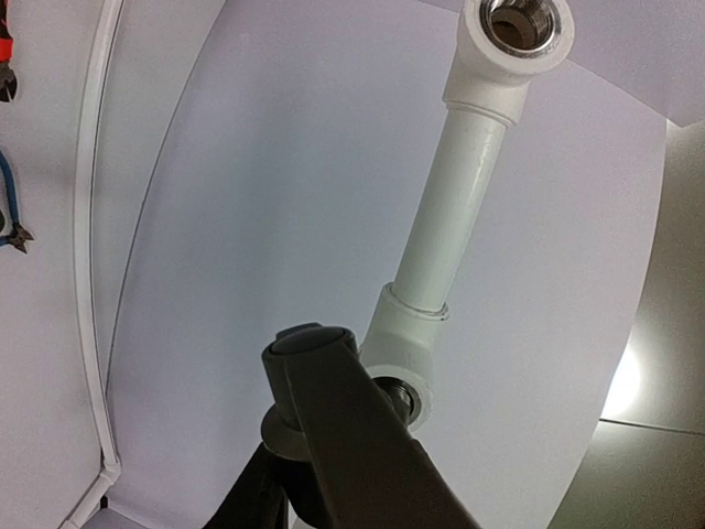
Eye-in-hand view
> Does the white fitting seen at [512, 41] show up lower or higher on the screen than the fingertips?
Higher.
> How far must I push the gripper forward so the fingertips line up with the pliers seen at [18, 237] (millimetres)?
222
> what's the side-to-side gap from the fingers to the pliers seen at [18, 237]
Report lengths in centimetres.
left: 34.2
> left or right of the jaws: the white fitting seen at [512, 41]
right
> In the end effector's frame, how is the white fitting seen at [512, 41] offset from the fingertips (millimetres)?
right: 57, up: 109, forward: 62
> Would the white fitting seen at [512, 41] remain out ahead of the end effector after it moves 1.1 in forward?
Yes.
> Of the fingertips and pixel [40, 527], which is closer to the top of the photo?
The fingertips.
